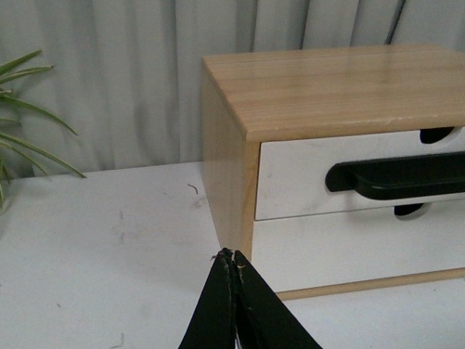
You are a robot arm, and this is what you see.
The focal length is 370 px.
(1) Can you see if the drawer @ (294, 166) is left of the fingertips?
Solution: No
(2) What's the approach-axis offset to the drawer @ (294, 166) from the fingertips (m)? Just the number.
Solution: 0.191
